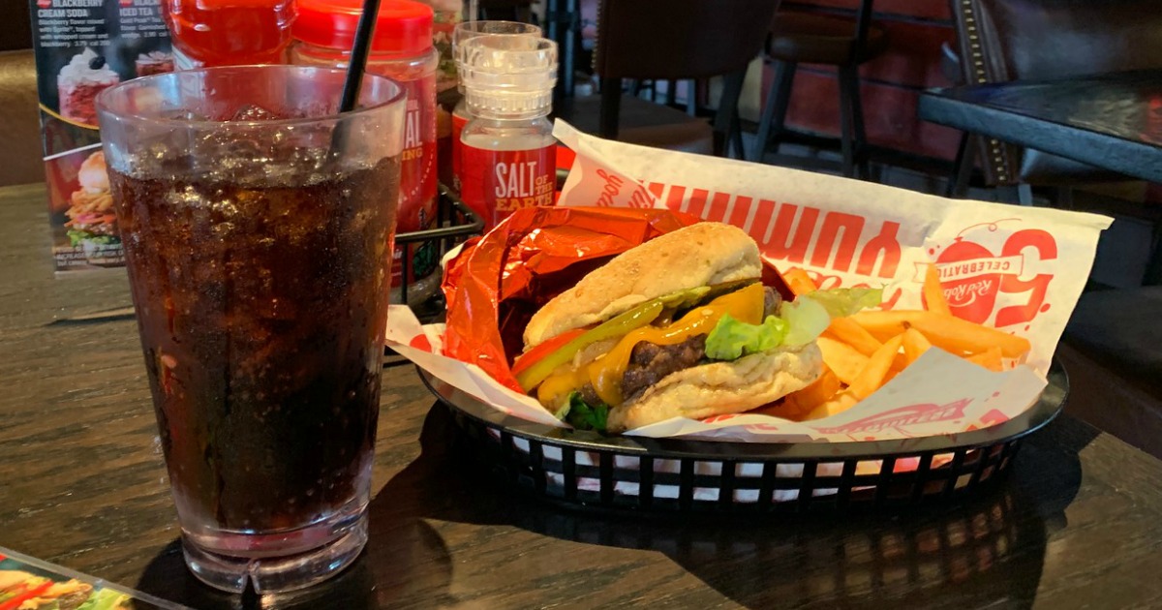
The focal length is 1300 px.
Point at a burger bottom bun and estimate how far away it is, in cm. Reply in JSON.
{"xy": [720, 387], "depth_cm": 50.6}
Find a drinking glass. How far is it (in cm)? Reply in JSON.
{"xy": [260, 302], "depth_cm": 42.2}
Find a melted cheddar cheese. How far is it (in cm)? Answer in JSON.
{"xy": [656, 335], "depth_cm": 52.6}
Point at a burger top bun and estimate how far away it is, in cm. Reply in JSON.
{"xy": [650, 275], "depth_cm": 54.7}
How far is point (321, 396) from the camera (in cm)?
44.2
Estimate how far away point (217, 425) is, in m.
0.435
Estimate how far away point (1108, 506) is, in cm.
51.3
